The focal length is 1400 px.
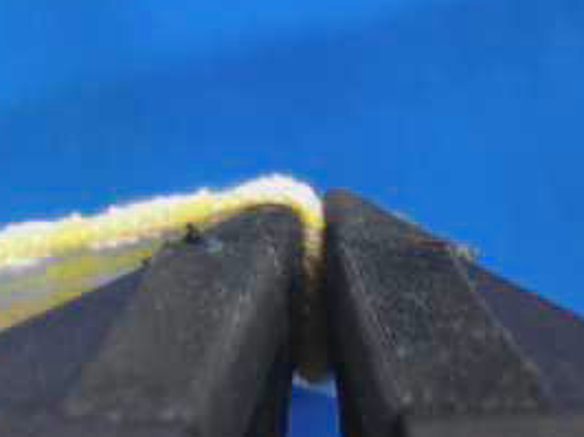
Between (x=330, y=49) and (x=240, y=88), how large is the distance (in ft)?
0.07

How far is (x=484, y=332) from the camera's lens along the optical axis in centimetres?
11.0

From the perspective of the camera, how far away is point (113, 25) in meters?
0.29

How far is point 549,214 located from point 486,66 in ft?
0.10

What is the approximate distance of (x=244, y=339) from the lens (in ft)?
0.36

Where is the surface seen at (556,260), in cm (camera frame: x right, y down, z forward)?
(5.0, 0.8, 26.5)

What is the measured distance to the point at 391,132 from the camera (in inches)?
10.78

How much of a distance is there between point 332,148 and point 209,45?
1.34 inches

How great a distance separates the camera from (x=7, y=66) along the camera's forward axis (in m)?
0.29

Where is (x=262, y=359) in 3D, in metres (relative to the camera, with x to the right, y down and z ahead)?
(-0.003, 0.012, 0.119)

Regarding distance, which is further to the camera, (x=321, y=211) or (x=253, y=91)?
(x=253, y=91)

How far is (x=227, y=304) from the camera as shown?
0.12 m

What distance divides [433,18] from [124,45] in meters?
0.06

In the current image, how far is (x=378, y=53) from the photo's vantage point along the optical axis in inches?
10.93

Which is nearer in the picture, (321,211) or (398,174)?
(321,211)

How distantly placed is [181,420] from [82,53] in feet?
0.67

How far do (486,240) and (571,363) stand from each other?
0.17 meters

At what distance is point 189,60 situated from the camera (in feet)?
0.93

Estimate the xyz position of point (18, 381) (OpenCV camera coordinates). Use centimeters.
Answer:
(-1.9, 1.1, 9.8)

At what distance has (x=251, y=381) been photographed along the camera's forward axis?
0.11 meters
